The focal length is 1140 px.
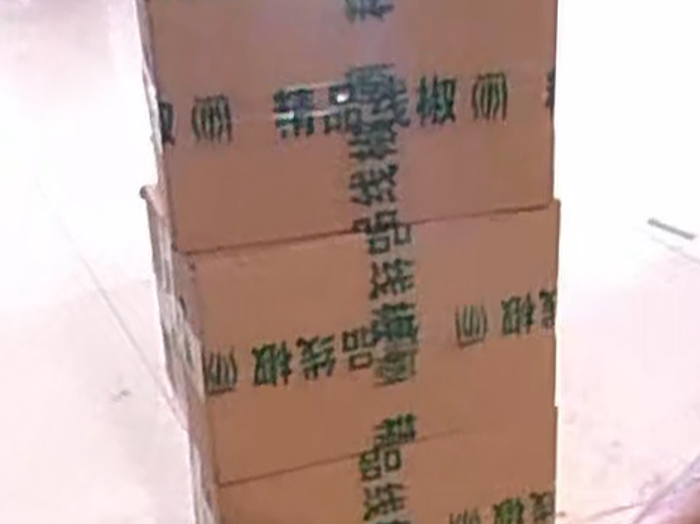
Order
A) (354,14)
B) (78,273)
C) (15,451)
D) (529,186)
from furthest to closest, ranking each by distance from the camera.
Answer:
(78,273)
(15,451)
(529,186)
(354,14)

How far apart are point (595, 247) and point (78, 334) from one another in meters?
0.589

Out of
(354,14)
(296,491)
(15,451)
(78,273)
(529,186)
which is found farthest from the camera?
(78,273)

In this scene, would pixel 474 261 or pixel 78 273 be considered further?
pixel 78 273

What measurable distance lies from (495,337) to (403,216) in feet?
0.407

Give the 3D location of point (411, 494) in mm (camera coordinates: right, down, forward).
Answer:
(46, 174, 855)

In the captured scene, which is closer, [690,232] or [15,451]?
[15,451]

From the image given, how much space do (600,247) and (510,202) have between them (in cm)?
61.2

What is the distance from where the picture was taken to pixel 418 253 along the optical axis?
76.2 cm

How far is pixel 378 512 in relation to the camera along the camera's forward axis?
855mm

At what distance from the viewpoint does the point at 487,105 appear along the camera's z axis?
704mm

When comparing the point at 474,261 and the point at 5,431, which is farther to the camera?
the point at 5,431

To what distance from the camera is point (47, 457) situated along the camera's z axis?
1.115m

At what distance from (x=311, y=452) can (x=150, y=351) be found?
1.393ft

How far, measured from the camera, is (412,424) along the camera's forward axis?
2.721ft

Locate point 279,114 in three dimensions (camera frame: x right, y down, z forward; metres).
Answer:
(-0.044, -0.091, 0.709)

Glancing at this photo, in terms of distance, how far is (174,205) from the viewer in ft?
2.454

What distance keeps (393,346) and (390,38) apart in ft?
0.696

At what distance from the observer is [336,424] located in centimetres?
81.5

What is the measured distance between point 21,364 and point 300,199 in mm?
551

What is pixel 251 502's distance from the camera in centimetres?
83.0

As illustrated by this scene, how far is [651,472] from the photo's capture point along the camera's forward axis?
1055 mm

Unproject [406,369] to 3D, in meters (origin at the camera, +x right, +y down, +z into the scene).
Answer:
(0.040, 0.075, 0.803)
